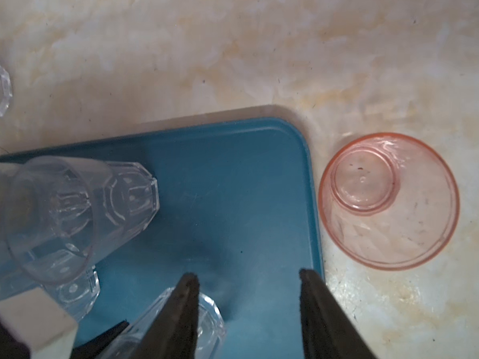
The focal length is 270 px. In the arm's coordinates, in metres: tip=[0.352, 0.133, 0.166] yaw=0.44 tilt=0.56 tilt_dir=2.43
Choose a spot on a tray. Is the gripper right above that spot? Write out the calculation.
Tray: at (234, 225)
Spot straight below the gripper: (288, 211)
Error right in the picture ≈ -0.050 m
Error up in the picture ≈ -0.015 m
Picture right, in the arm's axes = (cos(yaw), sin(yaw)) = (cos(0.44), sin(0.44)) = (0.905, 0.426)
Picture up, in the arm's axes = (-sin(yaw), cos(yaw)) = (-0.426, 0.905)
Move = error right × picture right + error up × picture up = -0.050 × (0.905, 0.426) + (-0.015) × (-0.426, 0.905) = (-0.039, -0.035) m
Goal = tip + move = (0.352, 0.133) + (-0.039, -0.035) = (0.313, 0.098) m
Length of the move = √((-0.039)² + (-0.035)²) = 0.052 m
Lined up (within 0.02 m)? 0.052 ≥ 0.02, so no
